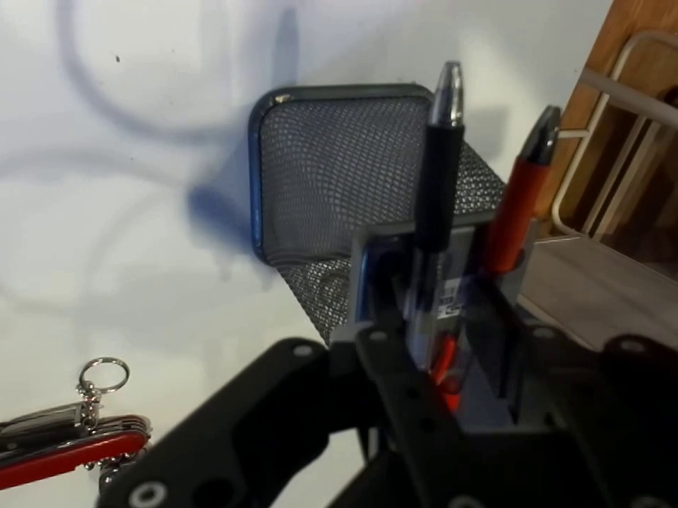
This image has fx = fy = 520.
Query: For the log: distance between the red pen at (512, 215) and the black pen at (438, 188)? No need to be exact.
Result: That's roughly 27 millimeters.
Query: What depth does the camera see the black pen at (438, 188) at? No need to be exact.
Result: That's 149 millimeters.
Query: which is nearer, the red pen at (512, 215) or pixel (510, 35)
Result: The red pen at (512, 215) sits closer.
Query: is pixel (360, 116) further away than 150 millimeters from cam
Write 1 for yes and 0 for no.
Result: 1
